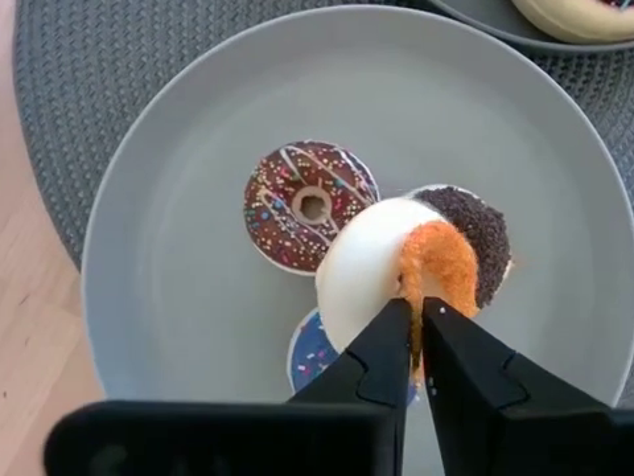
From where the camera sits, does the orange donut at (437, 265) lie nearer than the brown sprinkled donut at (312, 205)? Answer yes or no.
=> yes
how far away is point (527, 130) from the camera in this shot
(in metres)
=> 0.161 m
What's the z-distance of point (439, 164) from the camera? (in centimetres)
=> 16.5 cm
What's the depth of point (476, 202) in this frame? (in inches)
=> 5.8 in
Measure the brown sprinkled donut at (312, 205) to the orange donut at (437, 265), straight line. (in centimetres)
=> 5.4 cm
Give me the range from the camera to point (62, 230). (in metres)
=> 0.168 m
